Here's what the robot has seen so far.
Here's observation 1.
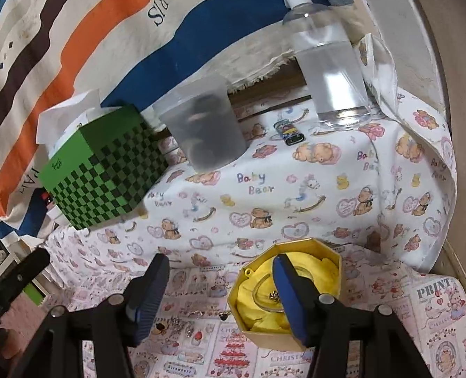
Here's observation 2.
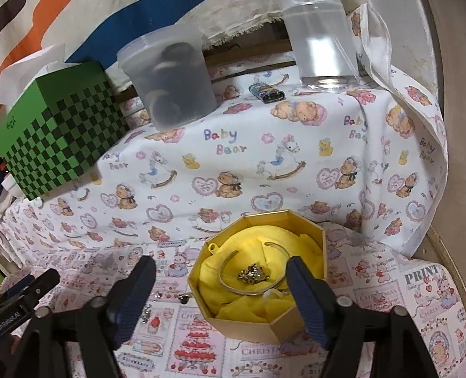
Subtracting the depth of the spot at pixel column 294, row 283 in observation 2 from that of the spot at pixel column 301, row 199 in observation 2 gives 129 millimetres.
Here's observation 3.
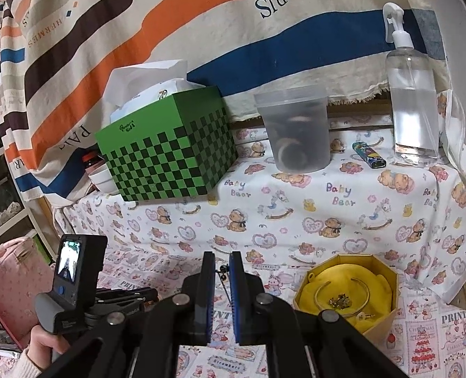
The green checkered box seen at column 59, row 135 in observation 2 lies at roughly 167 millimetres from the camera.
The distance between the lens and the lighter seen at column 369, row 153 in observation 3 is 230 millimetres.
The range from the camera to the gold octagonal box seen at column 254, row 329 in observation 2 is 121 millimetres.
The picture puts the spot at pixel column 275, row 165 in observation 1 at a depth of 213 millimetres.
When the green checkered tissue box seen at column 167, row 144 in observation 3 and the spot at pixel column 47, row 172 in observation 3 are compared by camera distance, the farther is the spot at pixel column 47, row 172 in observation 3.
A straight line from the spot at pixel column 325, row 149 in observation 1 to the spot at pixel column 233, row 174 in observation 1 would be 100 millimetres long.
